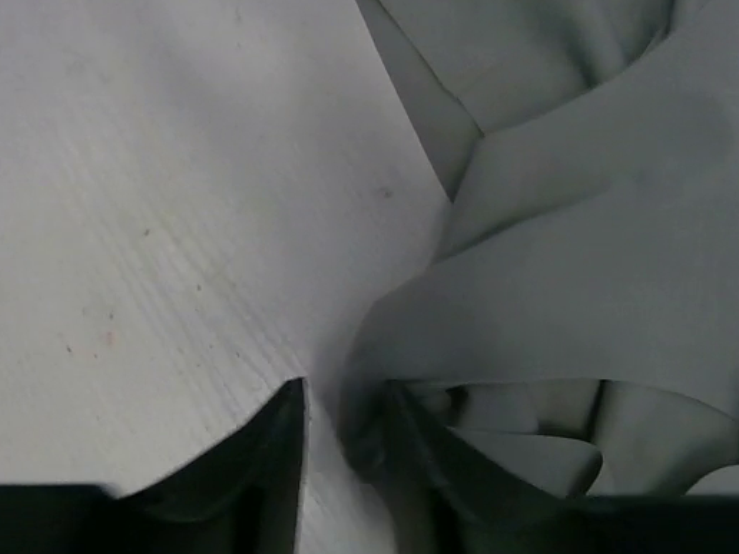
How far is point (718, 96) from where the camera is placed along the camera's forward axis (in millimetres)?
141

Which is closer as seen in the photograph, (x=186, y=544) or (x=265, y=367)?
(x=186, y=544)

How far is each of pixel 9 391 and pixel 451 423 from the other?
0.138 meters

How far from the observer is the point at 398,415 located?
0.377ft

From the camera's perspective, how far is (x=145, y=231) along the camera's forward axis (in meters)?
0.167

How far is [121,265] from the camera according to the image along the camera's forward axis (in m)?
0.168

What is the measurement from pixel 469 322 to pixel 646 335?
43 mm

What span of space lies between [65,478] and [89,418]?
0.022m

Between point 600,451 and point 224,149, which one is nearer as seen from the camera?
point 600,451

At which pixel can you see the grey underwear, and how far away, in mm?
(596, 221), 142 mm

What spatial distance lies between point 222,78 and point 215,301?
65mm

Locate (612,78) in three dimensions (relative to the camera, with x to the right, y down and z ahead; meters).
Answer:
(0.065, -0.053, 0.153)

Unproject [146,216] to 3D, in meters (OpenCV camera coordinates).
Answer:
(-0.067, -0.018, 0.167)

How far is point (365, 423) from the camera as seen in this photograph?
0.524ft

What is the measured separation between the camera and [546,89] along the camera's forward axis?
0.513 ft

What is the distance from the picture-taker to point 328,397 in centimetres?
16.4

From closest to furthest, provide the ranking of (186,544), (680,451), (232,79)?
(186,544) < (680,451) < (232,79)

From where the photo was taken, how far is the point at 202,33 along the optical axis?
0.163m
